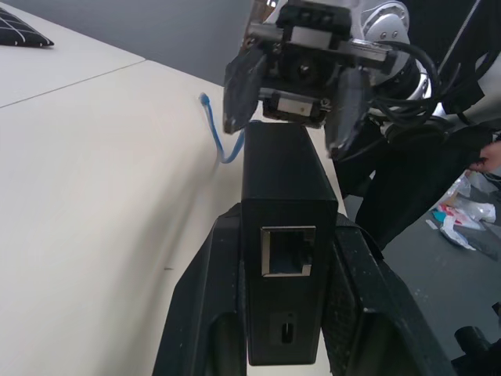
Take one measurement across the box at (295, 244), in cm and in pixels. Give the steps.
Physical span ≈ 2.0 cm
Edge pixels: (243, 244), (331, 244)
Span in the image = 331 − 243 = 88 px
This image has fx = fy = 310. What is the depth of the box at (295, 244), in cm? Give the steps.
Distance = focal length × physical span / span in the image = 310 × 2.0 / 88 = 7.0 cm
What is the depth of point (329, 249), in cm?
7.0
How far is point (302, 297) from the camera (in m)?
0.075
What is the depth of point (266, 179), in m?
0.076
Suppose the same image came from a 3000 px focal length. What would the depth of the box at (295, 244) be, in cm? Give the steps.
Distance = focal length × physical span / span in the image = 3000 × 2.0 / 88 = 68.2 cm
